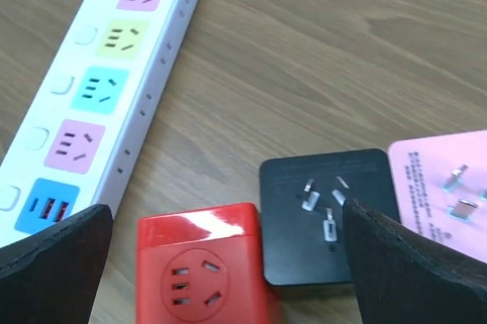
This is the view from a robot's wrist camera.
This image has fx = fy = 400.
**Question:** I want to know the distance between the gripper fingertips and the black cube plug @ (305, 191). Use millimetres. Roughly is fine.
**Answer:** I estimate 48mm.

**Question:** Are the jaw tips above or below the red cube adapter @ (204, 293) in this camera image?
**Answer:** The jaw tips appear above the red cube adapter @ (204, 293) in the camera image.

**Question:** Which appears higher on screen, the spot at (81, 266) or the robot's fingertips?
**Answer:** The robot's fingertips are higher in the camera image.

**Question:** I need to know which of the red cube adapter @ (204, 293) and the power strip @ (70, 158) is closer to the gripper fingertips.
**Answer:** It would be the red cube adapter.

